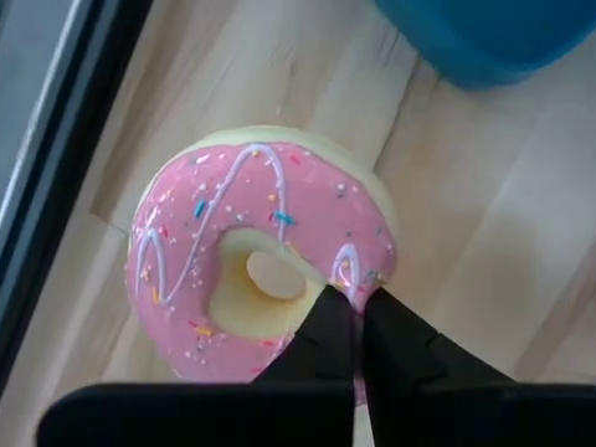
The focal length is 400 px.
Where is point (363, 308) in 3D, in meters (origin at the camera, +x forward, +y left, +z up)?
(0.088, -0.014, -0.019)

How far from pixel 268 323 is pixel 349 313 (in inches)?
1.44

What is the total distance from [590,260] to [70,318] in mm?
234

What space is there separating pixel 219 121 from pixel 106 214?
6.9cm

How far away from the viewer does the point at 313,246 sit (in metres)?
0.096

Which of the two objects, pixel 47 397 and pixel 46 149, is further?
pixel 47 397

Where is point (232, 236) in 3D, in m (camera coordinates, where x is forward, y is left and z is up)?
(0.103, 0.016, -0.003)

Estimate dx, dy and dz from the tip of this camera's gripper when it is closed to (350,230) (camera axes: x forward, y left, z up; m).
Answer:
(-0.014, 0.003, 0.018)

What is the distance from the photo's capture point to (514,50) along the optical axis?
155mm

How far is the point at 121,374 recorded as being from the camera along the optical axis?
0.200 meters

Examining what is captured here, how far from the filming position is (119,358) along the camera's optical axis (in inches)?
7.85

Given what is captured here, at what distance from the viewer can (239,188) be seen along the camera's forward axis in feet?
0.322

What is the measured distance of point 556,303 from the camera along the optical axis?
5.91 inches

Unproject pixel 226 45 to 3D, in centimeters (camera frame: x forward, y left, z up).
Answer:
(19.1, 3.3, 8.3)

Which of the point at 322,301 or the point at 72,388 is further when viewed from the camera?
the point at 72,388

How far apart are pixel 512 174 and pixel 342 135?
73mm

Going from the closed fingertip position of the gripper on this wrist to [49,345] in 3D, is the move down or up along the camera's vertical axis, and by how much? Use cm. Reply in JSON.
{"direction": "down", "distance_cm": 4.2}

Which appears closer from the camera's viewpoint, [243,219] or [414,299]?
[243,219]

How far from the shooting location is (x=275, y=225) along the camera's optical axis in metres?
0.097

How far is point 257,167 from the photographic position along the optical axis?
9.8 cm

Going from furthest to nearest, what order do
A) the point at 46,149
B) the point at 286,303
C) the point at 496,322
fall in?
the point at 46,149, the point at 496,322, the point at 286,303

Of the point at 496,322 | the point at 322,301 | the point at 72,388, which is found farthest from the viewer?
the point at 72,388

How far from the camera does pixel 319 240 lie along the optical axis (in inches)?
3.76

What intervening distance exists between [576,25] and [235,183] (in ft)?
0.488

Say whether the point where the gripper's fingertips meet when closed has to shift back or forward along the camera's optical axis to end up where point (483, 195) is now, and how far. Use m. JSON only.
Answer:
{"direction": "forward", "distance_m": 0.049}

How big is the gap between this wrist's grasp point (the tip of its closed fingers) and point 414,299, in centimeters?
6.5

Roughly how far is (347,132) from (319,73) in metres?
0.029
